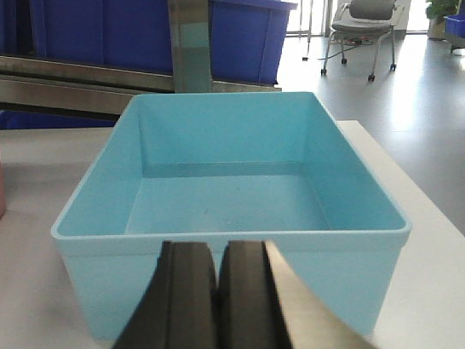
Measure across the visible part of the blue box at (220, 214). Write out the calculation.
Real size ≈ 24.1 cm
Opposite edges: (58, 218), (400, 211)
Size in pixels = √((400 − 58)² + (218 − 211)²) = 342 px
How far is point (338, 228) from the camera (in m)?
0.423
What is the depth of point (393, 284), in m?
0.384
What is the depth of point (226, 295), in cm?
8.9
